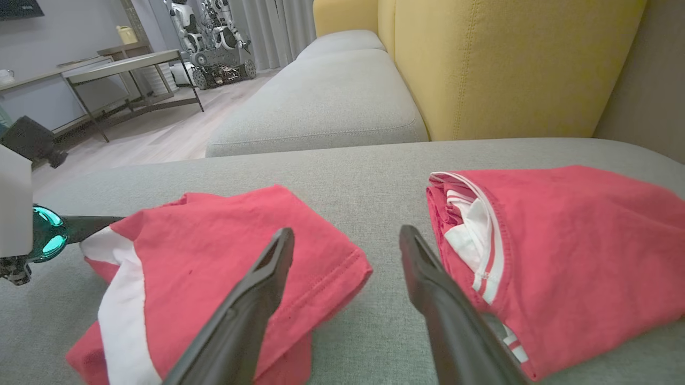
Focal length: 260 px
(1) What's nearer the camera in this picture, the yellow back cushion at pixel (x=508, y=64) or the table at pixel (x=129, y=64)?
Solution: the yellow back cushion
(2) Tell me if the garment at pixel (x=224, y=246) is beyond 8 centimeters from the camera.
Solution: yes
(3) At what distance from the camera does the surface at (x=209, y=85) appear?
Solution: 292.4 centimeters
(4) How far from the camera would you say the surface at (x=281, y=30) is?
Solution: 320.7 centimeters
